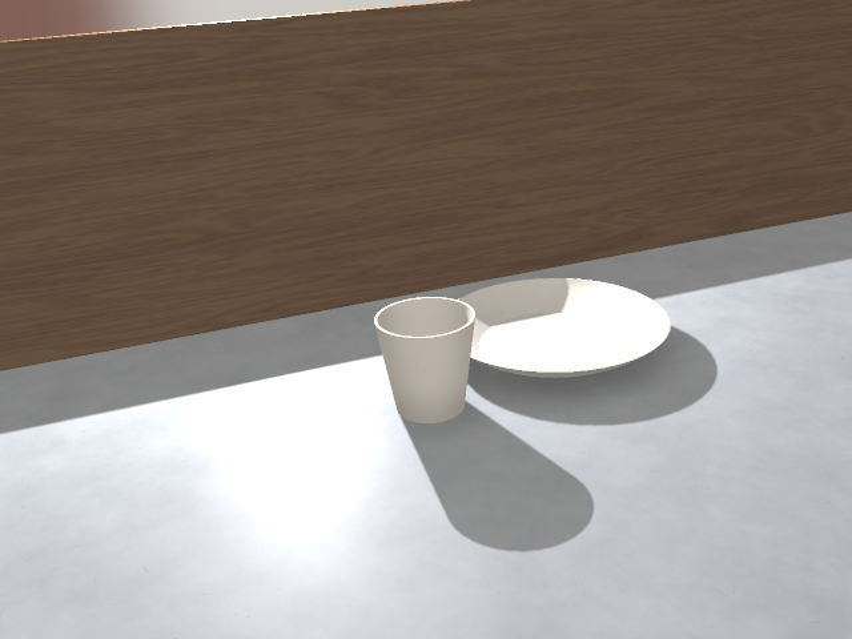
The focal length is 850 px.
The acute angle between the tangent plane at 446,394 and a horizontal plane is 81°.
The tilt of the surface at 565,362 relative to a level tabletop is 0°.
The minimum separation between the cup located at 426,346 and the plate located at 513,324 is 1.7 centimeters.
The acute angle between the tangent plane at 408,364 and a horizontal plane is 81°.
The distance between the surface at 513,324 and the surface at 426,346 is 24.0 centimeters.
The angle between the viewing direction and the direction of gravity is 66°.
